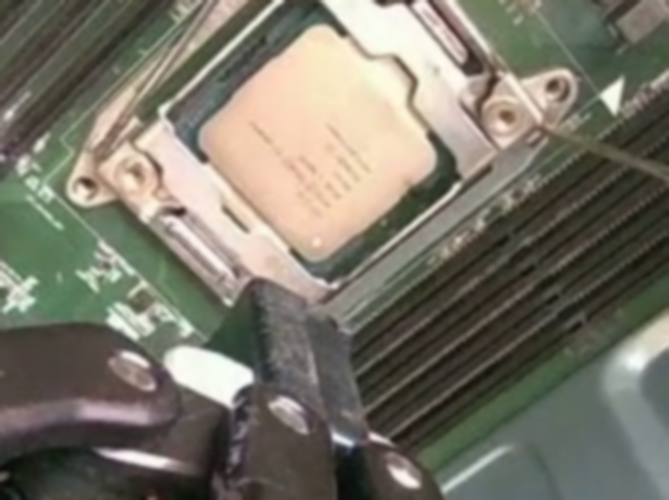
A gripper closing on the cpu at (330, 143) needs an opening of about 44 millimeters.
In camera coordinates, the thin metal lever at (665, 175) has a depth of 240 millimeters.
